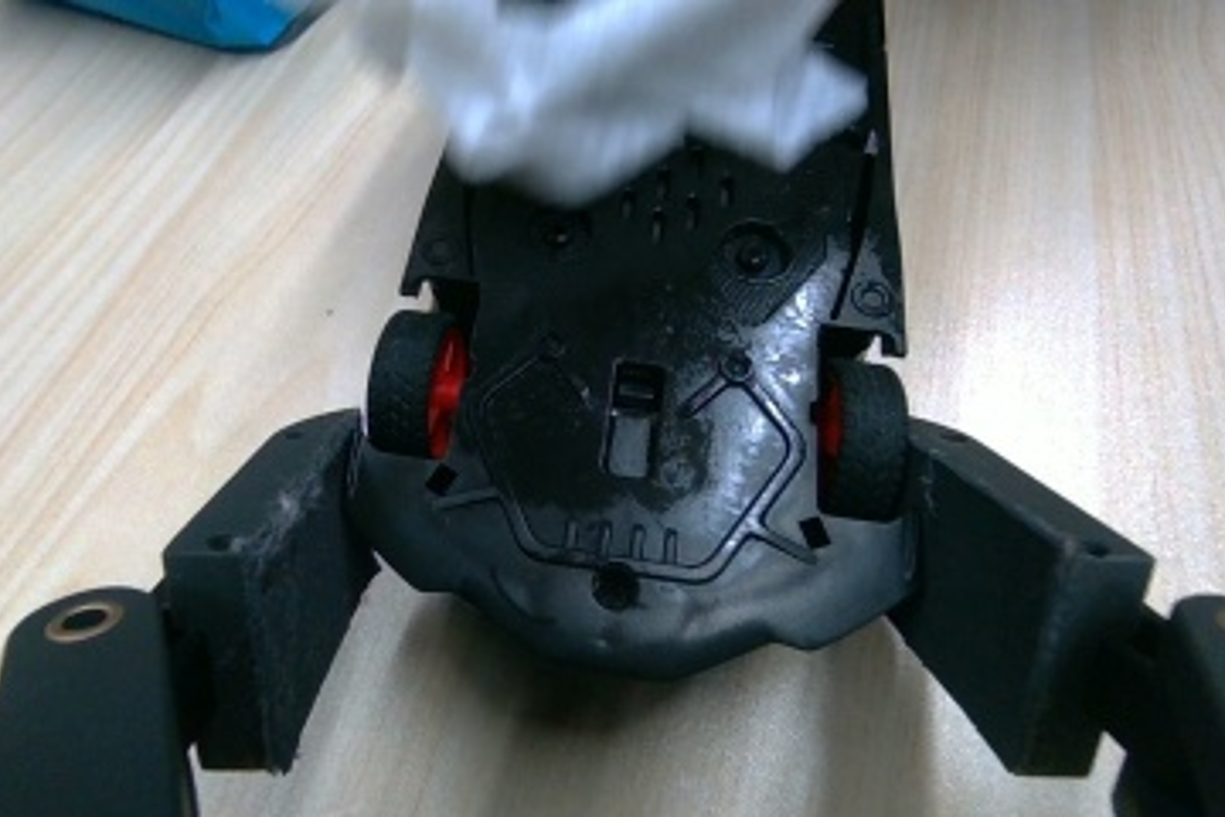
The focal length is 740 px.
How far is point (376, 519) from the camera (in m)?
0.083
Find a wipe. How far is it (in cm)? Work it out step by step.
Pixel: (569, 86)
Edge pixels: (430, 102), (862, 102)
Span in the image = 862 - 430 = 432 px
Physical span: about 5.1 cm
Distance from the camera = focal length * physical span / span in the image = 740 * 5.1 / 432 = 8.7 cm
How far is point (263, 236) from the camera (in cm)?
15.9
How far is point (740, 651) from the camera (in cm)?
7.4
